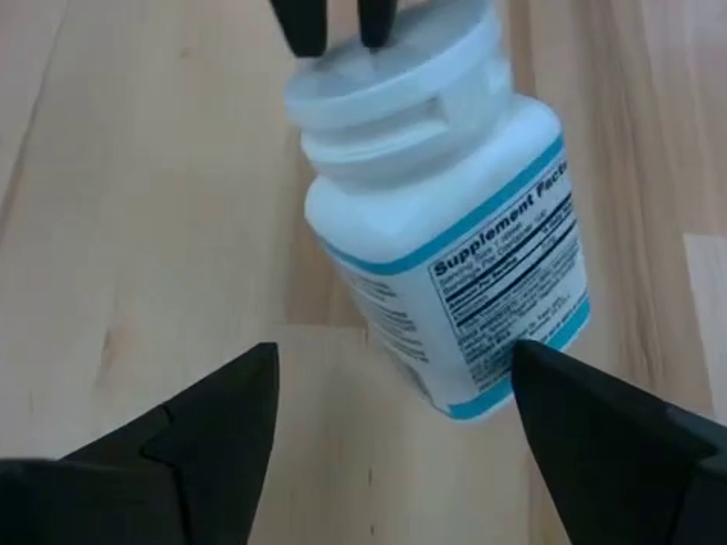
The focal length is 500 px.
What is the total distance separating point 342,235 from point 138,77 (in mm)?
130

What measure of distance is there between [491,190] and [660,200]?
104 mm

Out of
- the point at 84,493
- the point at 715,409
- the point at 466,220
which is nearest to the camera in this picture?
the point at 84,493

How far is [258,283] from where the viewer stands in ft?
0.486

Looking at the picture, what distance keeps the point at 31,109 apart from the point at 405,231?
156 millimetres

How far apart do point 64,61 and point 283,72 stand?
80 millimetres

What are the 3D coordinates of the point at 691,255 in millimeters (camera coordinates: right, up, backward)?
(101, 5, -154)

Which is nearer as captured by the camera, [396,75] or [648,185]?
[396,75]

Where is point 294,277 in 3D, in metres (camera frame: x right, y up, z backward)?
(-0.021, -0.001, -0.149)

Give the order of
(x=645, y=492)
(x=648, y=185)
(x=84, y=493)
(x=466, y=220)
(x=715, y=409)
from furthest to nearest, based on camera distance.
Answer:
(x=648, y=185)
(x=715, y=409)
(x=466, y=220)
(x=645, y=492)
(x=84, y=493)

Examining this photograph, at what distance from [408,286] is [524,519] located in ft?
0.256

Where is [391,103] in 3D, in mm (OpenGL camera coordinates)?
(4, 26, -78)

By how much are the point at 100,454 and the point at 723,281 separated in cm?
16.9

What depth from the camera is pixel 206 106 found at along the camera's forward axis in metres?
0.170

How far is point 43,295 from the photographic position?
14.5 cm

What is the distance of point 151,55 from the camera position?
0.582 ft

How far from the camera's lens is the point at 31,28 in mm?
181

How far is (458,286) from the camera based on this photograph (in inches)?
3.68

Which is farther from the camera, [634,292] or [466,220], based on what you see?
[634,292]

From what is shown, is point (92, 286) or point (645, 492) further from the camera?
point (92, 286)

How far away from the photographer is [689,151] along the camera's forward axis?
16.7cm

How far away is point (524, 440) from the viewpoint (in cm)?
13.4

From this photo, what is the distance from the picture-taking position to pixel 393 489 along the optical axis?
129mm
